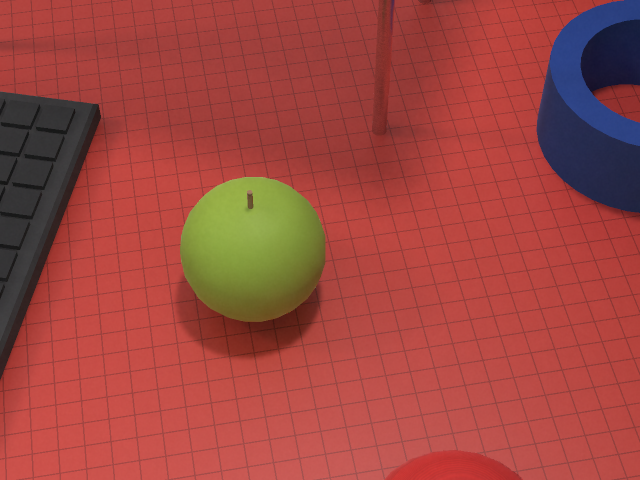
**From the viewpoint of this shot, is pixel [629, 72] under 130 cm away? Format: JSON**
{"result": true}

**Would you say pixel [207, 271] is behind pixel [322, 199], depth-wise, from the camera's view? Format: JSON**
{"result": false}

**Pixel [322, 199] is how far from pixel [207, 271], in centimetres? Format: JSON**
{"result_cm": 10.5}

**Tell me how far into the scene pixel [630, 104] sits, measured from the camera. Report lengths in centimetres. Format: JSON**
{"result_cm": 67.6}

